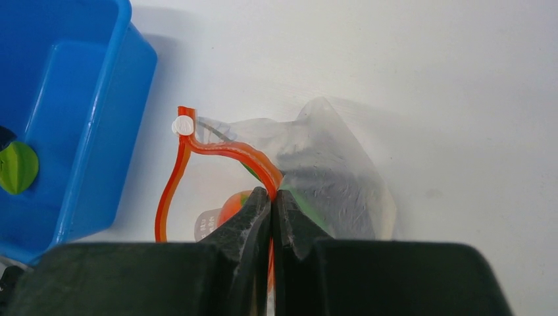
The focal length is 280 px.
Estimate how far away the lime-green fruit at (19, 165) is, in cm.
50.1
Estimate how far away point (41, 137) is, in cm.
54.4
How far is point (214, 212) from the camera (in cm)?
43.3
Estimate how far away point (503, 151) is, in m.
0.386
